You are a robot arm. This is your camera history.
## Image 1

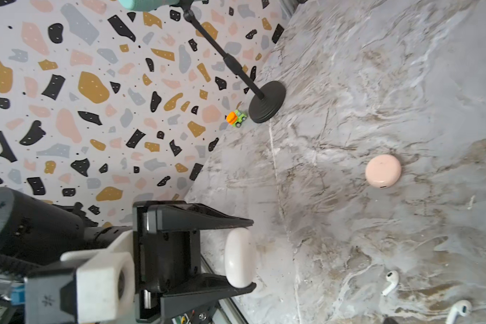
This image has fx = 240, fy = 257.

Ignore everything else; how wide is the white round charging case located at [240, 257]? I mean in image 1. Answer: Close to 25 millimetres.
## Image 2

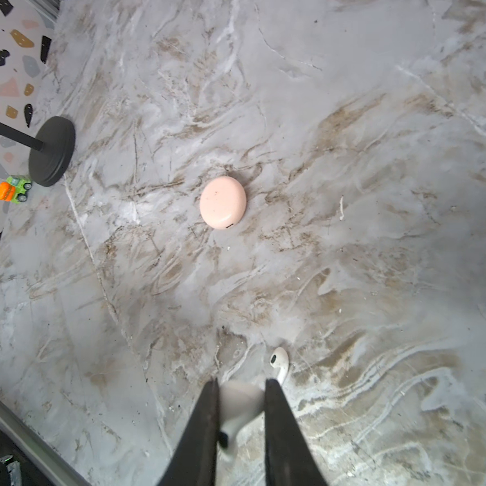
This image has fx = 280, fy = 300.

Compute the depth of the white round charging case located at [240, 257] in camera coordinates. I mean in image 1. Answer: About 199 millimetres from the camera.
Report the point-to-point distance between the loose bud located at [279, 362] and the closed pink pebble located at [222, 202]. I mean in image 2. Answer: Roughly 140 millimetres.
